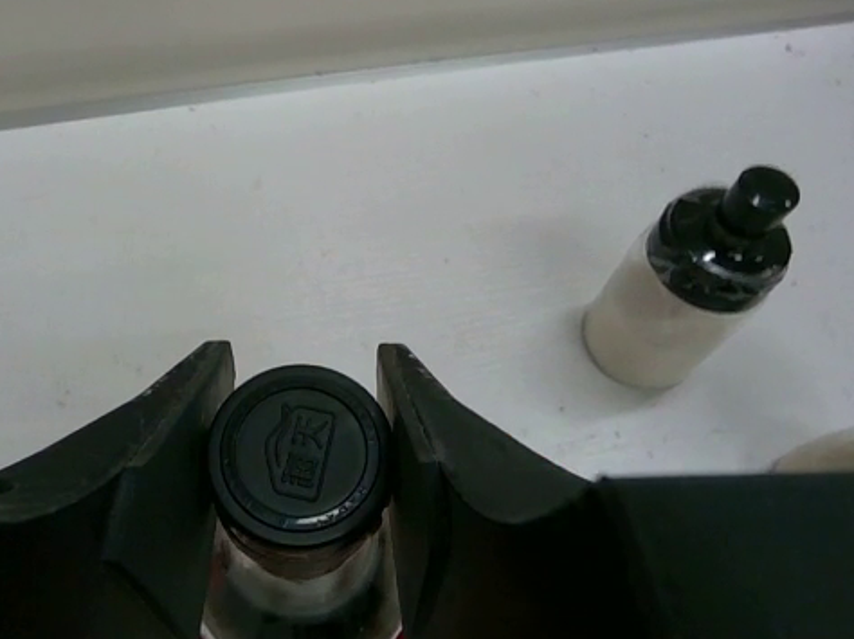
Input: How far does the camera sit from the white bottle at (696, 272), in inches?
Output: 12.2 in
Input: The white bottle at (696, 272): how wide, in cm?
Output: 5.8 cm
